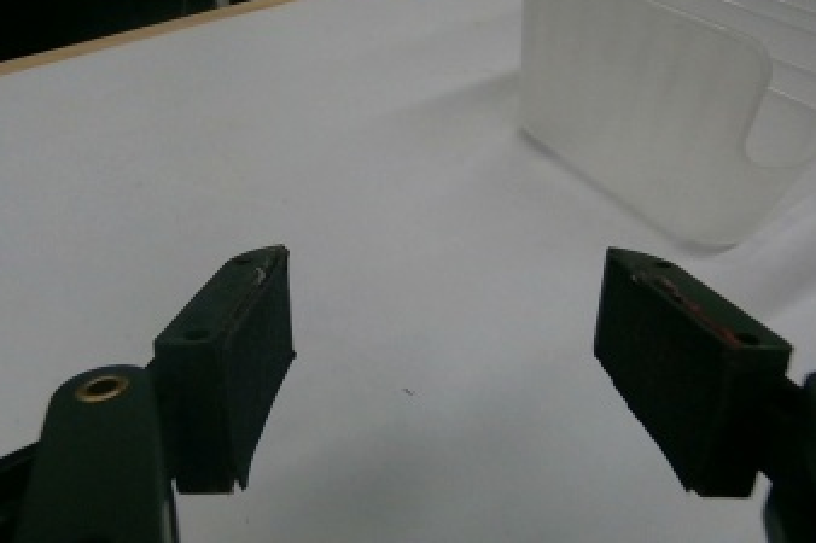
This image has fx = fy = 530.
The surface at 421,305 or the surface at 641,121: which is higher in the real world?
The surface at 641,121.
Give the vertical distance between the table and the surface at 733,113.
7 centimeters.
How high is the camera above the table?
17 centimeters.
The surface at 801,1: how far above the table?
4 centimeters.
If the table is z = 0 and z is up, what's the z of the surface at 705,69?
8 centimeters.
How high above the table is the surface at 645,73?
7 centimeters.
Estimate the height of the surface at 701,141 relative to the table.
5 centimeters.
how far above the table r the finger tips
8 centimeters.
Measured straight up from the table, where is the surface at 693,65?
8 centimeters.
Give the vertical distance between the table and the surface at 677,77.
7 centimeters.
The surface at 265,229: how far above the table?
0 centimeters.
